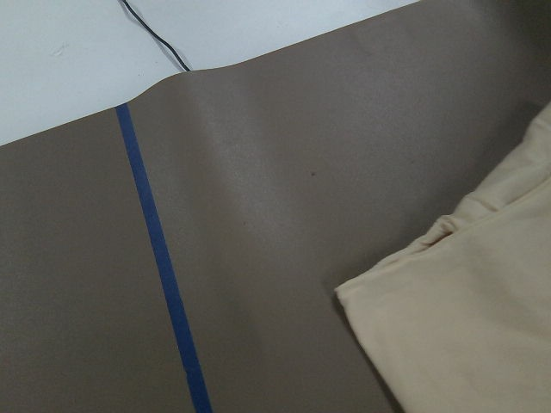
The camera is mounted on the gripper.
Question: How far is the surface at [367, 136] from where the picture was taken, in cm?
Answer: 30.1

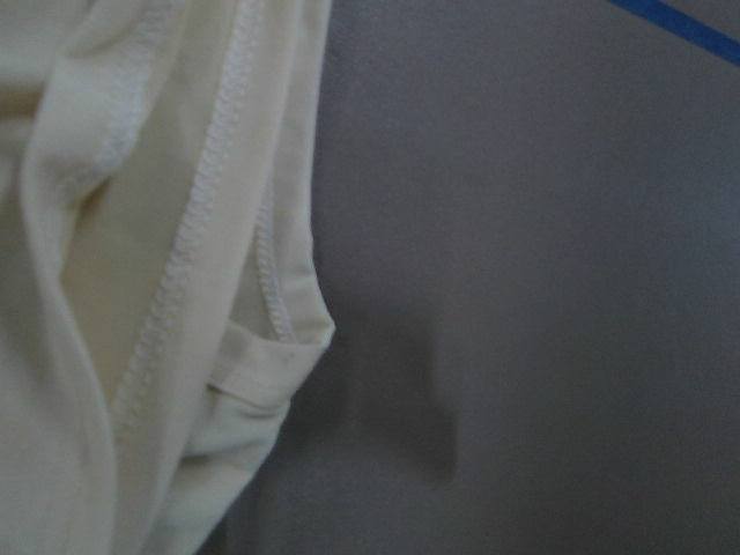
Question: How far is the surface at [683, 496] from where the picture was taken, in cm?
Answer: 23.2

